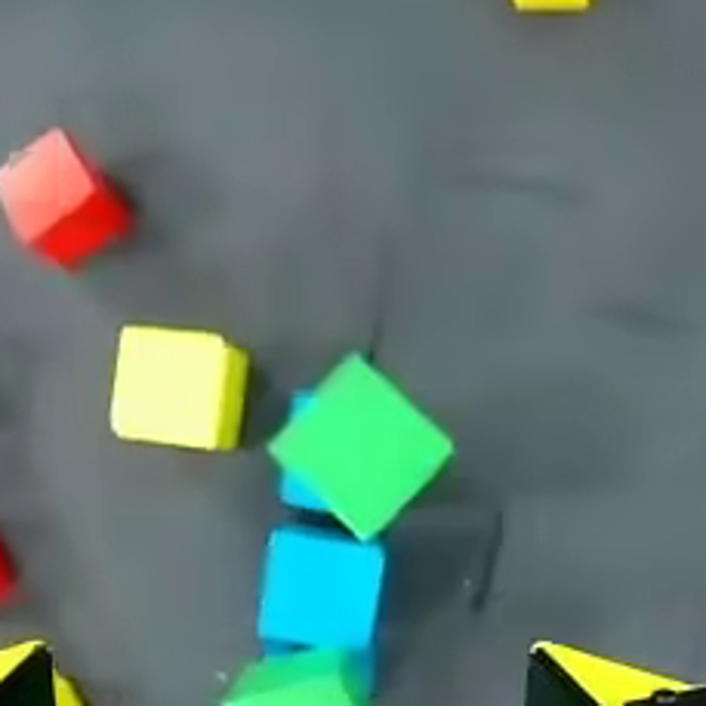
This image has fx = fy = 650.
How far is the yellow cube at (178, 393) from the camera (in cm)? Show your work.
Real size ≈ 3.2 cm
Edge pixels: (172, 446), (186, 332)
Size in the image = sqrt((186 - 172)^2 + (446 - 332)^2) = 115 px
Depth = focal length * real size / size in the image = 650 * 3.2 / 115 = 18.1 cm
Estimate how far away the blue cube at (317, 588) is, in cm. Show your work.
Real size ≈ 3.2 cm
Edge pixels: (263, 582), (379, 595)
Size in the image = sqrt((379 - 263)^2 + (595 - 582)^2) = 117 px
Depth = focal length * real size / size in the image = 650 * 3.2 / 117 = 17.8 cm
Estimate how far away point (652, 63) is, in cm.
19.7
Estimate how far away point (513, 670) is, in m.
0.193
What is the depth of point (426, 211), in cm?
20.3
